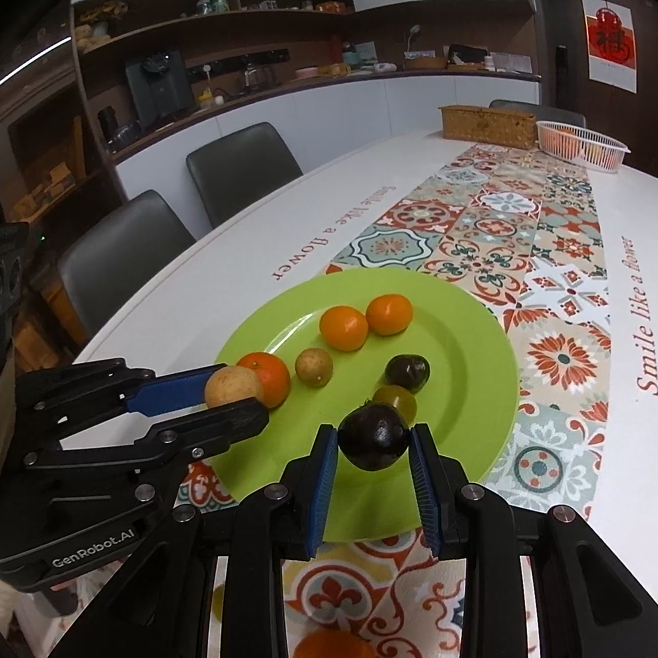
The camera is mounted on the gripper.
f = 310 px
Q1. Depth of the dark purple round fruit from the viewer? Roughly is fine.
A1. 11 cm

Q2. Measured side to side, is the dark purple round fruit larger than 6 cm?
A2. No

